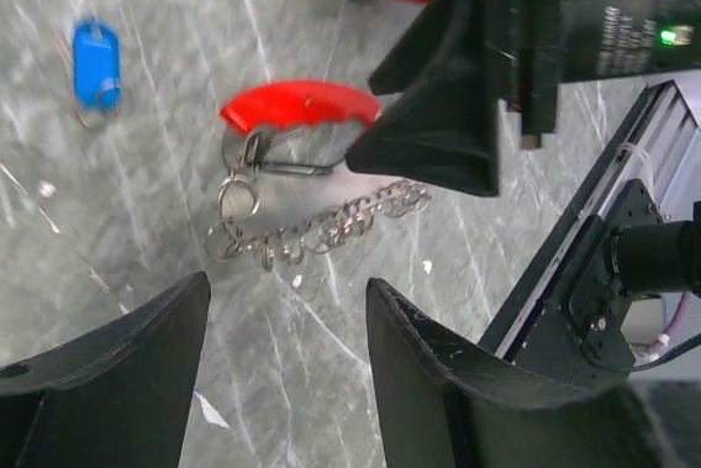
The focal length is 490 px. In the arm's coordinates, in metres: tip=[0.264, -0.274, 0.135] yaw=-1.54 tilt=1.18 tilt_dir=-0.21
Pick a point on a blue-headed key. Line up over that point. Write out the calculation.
Blue-headed key: pixel (96, 43)
Spot straight below the gripper: (176, 308)
Gap right in the picture ≈ -0.055 m
Gap up in the picture ≈ 0.132 m
Picture right, in the arm's axes = (cos(yaw), sin(yaw)) = (cos(-1.54), sin(-1.54)) = (0.031, -1.000)
Picture up, in the arm's axes = (-sin(yaw), cos(yaw)) = (1.000, 0.031)
Move = gap right · picture right + gap up · picture up = -0.055 · (0.031, -1.000) + 0.132 · (1.000, 0.031) = (0.130, 0.059) m
Target = tip + move = (0.264, -0.274) + (0.130, 0.059) = (0.394, -0.215) m
Distance to move = √(0.130² + 0.059²) = 0.143 m
Lined up before moving (within 0.02 m)? 0.143 ≥ 0.02, so no
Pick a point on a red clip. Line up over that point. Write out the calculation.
Red clip: pixel (296, 103)
Spot straight below the gripper: (176, 308)
Gap right in the picture ≈ 0.059 m
Gap up in the picture ≈ 0.125 m
Picture right, in the arm's axes = (cos(yaw), sin(yaw)) = (cos(-1.54), sin(-1.54)) = (0.031, -1.000)
Picture up, in the arm's axes = (-sin(yaw), cos(yaw)) = (1.000, 0.031)
Move = gap right · picture right + gap up · picture up = 0.059 · (0.031, -1.000) + 0.125 · (1.000, 0.031) = (0.127, -0.055) m
Target = tip + move = (0.264, -0.274) + (0.127, -0.055) = (0.391, -0.329) m
Distance to move = √(0.127² + (-0.055)²) = 0.138 m
Lined up before moving (within 0.02 m)? 0.138 ≥ 0.02, so no
